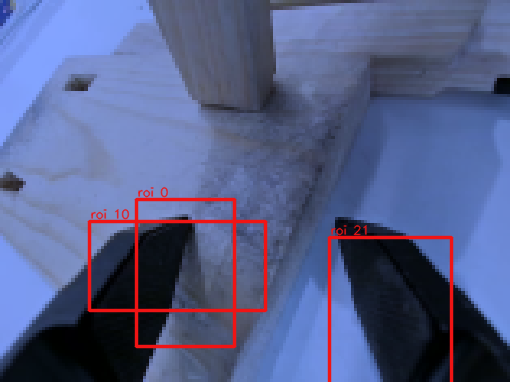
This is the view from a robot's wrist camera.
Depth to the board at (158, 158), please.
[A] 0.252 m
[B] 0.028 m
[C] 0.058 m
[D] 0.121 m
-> [D]
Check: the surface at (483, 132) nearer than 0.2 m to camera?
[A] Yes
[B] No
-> [A]
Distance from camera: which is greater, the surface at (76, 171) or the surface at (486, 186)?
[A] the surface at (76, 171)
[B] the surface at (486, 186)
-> [A]
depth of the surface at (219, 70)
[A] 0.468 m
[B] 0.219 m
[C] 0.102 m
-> [C]
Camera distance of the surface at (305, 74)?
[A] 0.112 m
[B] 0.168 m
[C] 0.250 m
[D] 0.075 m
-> [A]
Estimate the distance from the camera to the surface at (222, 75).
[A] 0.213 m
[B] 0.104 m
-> [B]
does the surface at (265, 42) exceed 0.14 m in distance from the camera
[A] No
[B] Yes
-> [A]
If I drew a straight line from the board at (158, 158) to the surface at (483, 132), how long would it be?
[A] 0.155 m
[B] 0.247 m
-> [A]
